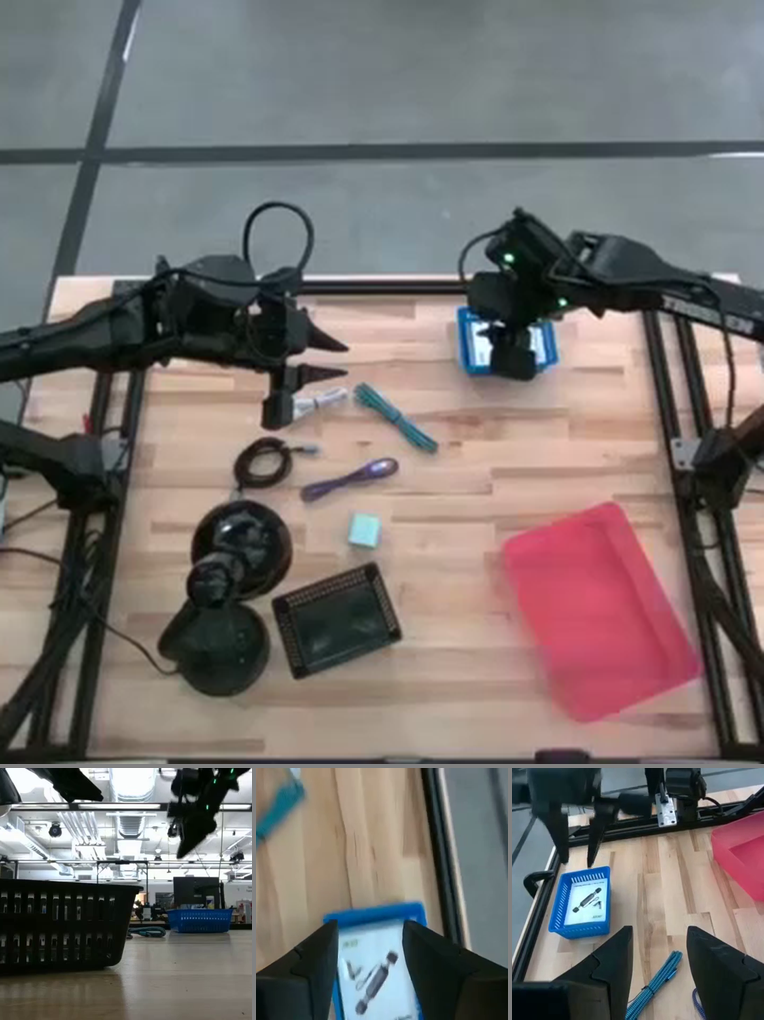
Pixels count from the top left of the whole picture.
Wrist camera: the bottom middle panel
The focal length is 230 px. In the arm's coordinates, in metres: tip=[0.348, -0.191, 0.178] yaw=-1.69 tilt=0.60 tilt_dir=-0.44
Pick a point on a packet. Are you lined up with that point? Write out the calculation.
Packet: pixel (371, 971)
Where the gripper would land, going straight down: (331, 935)
Error right in the image ≈ 0.042 m
Error up in the image ≈ -0.039 m
Image right, in the arm's axes = (cos(yaw), sin(yaw)) = (cos(-1.69), sin(-1.69)) = (-0.119, -0.993)
Image up, in the arm's axes = (-sin(yaw), cos(yaw)) = (0.993, -0.119)
Move = error right × image right + error up × image up = 0.042 × (-0.119, -0.993) + (-0.039) × (0.993, -0.119) = (-0.044, -0.037) m
New position = tip + move = (0.348, -0.191) + (-0.044, -0.037) = (0.304, -0.228) m
Distance to move = √((-0.044)² + (-0.037)²) = 0.057 m
Lined up (within 0.02 m)? 0.057 ≥ 0.02, so no
